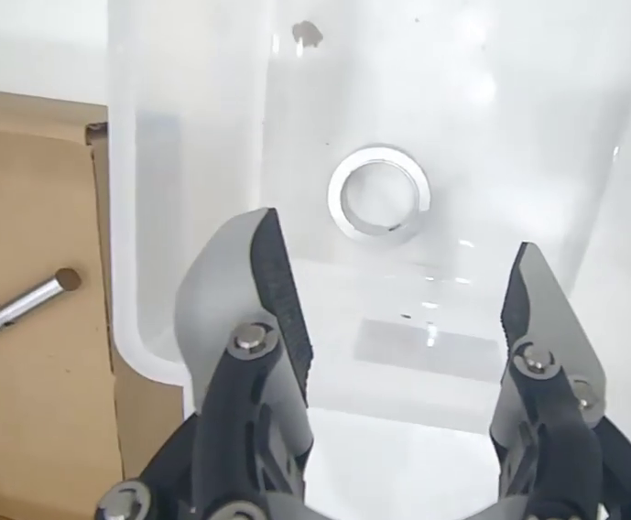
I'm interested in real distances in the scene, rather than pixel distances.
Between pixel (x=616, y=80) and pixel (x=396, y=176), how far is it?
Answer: about 114 mm
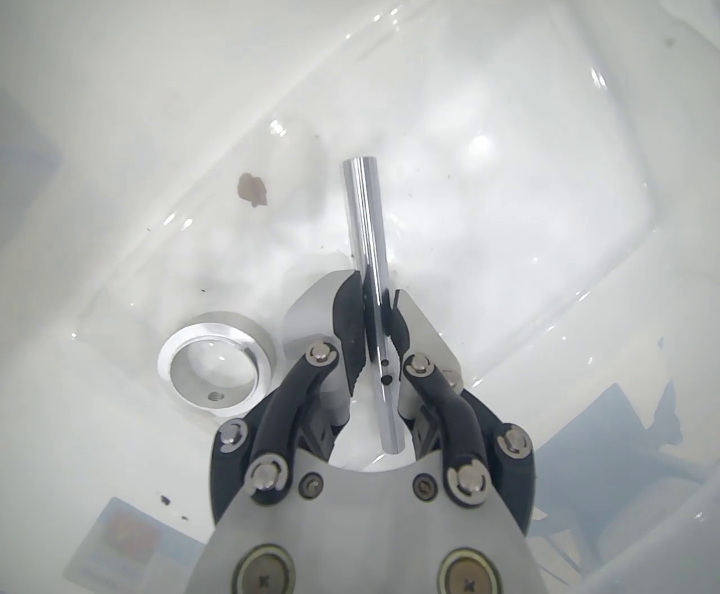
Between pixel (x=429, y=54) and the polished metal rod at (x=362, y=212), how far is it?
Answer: about 73 mm
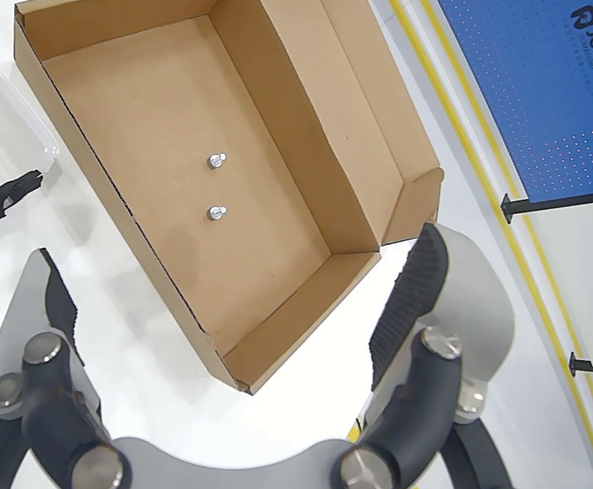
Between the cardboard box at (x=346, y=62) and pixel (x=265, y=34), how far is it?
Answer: about 200 mm
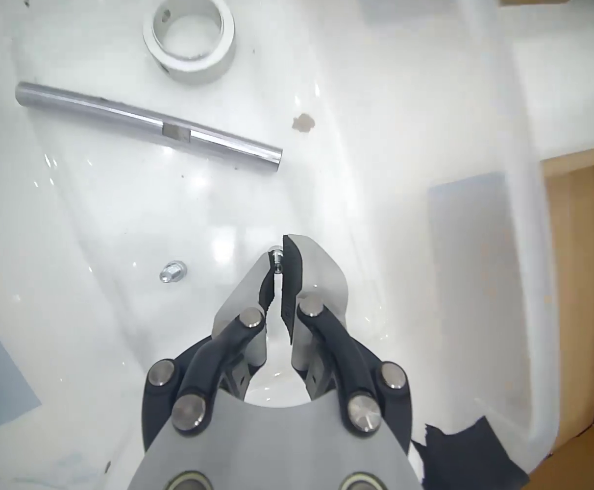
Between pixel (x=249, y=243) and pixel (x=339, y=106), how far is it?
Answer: about 115 mm
